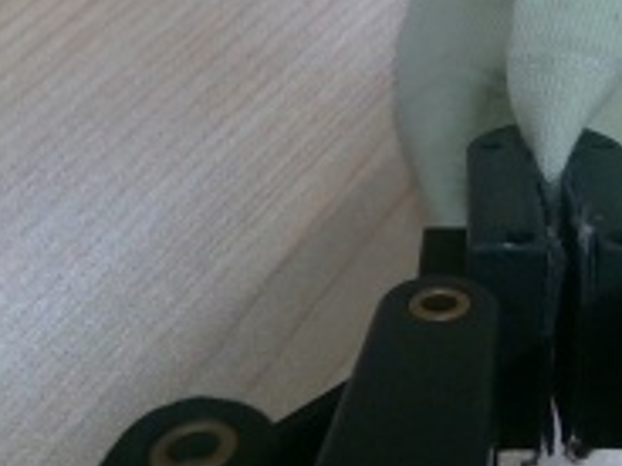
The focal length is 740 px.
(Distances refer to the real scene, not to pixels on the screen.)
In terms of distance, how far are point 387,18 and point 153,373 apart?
0.227 feet

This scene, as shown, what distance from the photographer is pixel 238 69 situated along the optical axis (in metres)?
0.13

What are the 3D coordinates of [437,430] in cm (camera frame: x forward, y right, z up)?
(5.8, 1.0, -1.5)

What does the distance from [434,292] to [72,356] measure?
68 mm

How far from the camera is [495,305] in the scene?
0.07m

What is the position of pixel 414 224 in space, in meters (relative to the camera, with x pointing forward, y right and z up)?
(0.120, 0.017, 0.001)

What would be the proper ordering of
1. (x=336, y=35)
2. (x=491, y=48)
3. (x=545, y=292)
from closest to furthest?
(x=545, y=292) < (x=491, y=48) < (x=336, y=35)

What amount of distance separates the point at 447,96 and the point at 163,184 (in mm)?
48

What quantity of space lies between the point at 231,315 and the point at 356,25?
0.174 feet

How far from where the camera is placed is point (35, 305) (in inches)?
4.88

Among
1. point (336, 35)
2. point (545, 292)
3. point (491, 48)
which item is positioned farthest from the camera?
point (336, 35)

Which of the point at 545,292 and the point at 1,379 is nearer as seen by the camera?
the point at 545,292

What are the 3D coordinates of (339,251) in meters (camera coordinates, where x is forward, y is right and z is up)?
(0.121, 0.005, -0.003)

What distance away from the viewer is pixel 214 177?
0.12m

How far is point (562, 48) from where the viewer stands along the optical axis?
91 millimetres

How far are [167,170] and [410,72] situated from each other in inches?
1.67

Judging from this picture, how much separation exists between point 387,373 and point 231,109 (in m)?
0.07

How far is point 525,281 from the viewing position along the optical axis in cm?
7.6

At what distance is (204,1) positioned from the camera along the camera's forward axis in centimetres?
13.0

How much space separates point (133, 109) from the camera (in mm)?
128

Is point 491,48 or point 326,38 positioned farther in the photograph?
point 326,38

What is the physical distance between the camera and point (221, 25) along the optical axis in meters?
0.13
